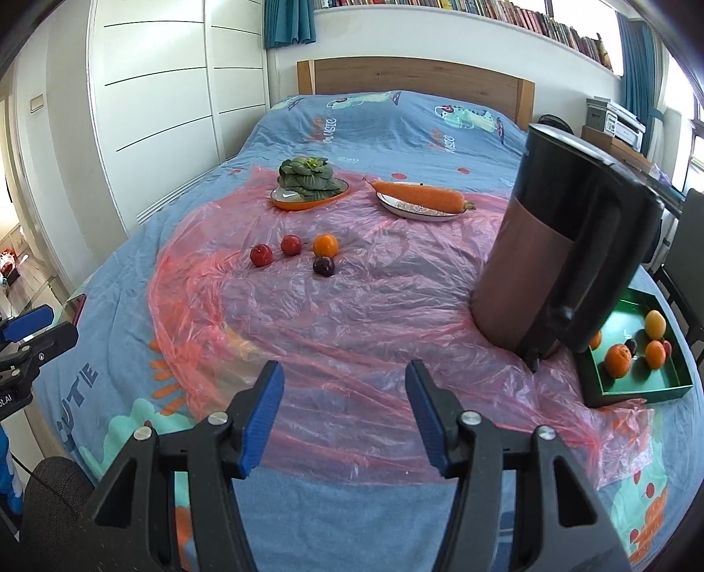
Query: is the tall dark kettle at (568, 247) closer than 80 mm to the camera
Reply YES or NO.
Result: NO
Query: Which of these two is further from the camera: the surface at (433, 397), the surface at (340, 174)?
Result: the surface at (340, 174)
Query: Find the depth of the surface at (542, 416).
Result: around 194 mm
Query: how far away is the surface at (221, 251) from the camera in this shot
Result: around 408 mm
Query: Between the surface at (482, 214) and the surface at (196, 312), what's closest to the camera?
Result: the surface at (196, 312)
